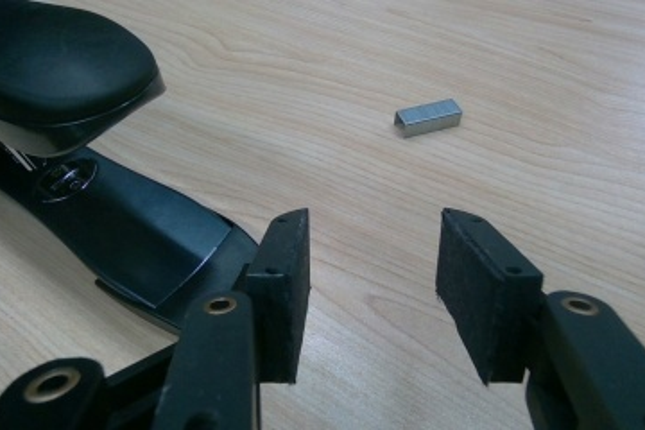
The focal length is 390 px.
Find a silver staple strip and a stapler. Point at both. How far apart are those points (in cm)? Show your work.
Silver staple strip: pixel (425, 119), depth ≈ 20.8 cm
Stapler: pixel (61, 74), depth ≈ 7.9 cm
Gap in the image plane ≈ 10.5 cm
Depth gap = 20.8 - 7.9 = 12.9 cm
Straight-line distance = √(gap in the image plane² + depth gap²) = √(10.5² + 12.9²) = 16.6 cm
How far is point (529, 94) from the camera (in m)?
0.235
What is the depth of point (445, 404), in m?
0.132
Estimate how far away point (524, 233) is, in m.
0.174
